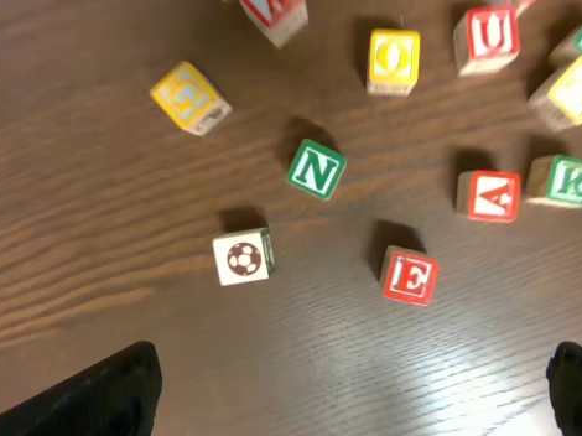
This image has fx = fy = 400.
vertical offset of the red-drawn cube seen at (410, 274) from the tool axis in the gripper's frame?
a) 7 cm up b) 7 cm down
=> b
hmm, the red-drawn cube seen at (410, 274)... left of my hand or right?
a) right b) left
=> a
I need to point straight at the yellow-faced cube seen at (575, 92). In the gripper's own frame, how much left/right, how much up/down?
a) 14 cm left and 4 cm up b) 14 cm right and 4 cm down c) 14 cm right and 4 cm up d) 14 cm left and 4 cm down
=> c
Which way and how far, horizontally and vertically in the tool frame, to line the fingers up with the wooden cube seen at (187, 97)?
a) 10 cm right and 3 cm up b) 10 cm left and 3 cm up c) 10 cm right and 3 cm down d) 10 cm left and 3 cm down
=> b
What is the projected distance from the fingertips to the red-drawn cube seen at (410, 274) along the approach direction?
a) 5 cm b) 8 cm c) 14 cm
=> c
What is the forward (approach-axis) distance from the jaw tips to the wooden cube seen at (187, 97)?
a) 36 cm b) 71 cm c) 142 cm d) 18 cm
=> d
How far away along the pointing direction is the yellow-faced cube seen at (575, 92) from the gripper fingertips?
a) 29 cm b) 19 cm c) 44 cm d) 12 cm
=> b
